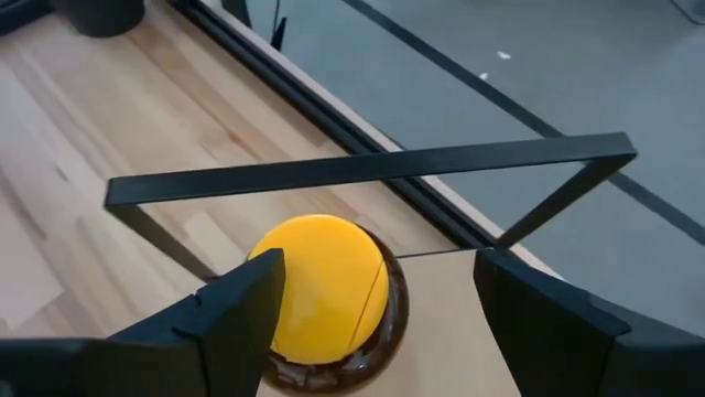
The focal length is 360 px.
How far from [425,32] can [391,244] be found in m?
1.58

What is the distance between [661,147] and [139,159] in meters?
1.83

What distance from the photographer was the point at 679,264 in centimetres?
125.8

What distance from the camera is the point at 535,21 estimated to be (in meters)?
1.70

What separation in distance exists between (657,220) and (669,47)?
921 mm

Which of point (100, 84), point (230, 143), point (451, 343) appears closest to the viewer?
point (451, 343)

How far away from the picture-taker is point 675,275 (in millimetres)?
1242

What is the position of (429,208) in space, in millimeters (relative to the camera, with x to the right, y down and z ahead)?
(68, 7, 307)

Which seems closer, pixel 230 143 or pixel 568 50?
pixel 230 143

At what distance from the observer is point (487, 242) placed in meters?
0.29

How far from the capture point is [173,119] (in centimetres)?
35.5

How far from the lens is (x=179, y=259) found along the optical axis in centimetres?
18.5

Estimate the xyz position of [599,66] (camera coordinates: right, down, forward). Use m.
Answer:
(1.122, -0.598, 1.590)

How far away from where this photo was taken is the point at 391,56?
1562 millimetres

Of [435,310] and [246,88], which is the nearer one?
[435,310]

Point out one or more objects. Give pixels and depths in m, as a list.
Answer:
- yellow cap (320,289): 0.113 m

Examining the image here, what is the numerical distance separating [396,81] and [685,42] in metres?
1.42

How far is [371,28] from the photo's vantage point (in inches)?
64.42
